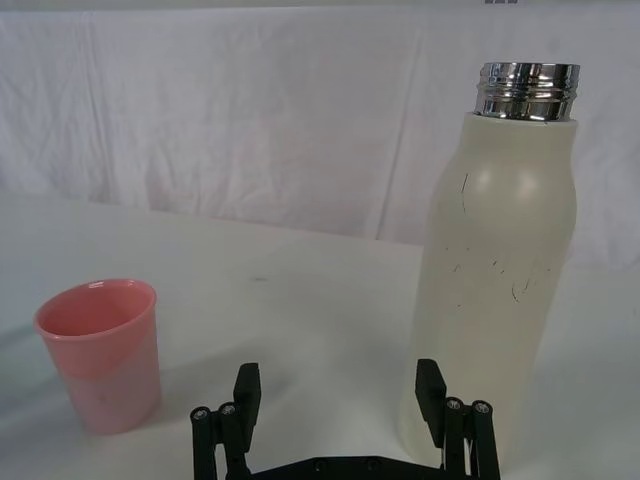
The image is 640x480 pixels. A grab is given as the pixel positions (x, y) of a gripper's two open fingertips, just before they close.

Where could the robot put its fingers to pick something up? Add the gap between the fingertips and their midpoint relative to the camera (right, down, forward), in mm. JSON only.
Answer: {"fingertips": [[23, 367], [177, 322]], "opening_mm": 90, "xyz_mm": [-141, 63, 254]}

